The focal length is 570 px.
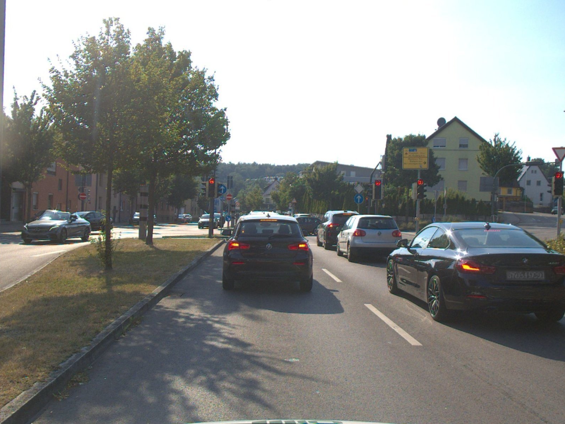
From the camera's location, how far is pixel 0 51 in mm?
5858

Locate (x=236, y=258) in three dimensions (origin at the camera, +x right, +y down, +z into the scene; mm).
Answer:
(-849, 812, 10520)

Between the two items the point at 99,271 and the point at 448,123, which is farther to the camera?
the point at 448,123

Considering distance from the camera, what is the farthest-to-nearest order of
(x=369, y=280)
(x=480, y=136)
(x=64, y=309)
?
(x=480, y=136) → (x=369, y=280) → (x=64, y=309)

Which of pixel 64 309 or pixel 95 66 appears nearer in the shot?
pixel 64 309

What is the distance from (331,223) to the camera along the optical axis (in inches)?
957

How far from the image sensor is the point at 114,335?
21.1 feet

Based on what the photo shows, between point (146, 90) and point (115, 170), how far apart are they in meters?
2.16

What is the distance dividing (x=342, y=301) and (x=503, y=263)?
334cm

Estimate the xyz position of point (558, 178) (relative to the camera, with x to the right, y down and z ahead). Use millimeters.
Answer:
(13621, -1563, 28488)

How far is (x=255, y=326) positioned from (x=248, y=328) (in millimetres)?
109

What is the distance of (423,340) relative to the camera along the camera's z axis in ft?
22.9

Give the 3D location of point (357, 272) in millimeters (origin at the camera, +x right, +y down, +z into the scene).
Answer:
(1962, 1508, 14936)

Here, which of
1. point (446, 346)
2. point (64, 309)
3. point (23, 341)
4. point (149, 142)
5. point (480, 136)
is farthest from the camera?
point (480, 136)

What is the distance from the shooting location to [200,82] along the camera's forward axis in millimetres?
21840

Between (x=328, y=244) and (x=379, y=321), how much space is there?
657 inches

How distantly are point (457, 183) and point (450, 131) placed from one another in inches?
263

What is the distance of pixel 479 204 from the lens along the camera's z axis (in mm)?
63442

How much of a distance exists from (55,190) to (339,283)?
47935 mm

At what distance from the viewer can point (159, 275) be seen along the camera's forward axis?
12035 mm

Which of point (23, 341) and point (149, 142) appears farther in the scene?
point (149, 142)

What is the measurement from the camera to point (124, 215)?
78.5m

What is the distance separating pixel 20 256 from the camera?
59.6ft
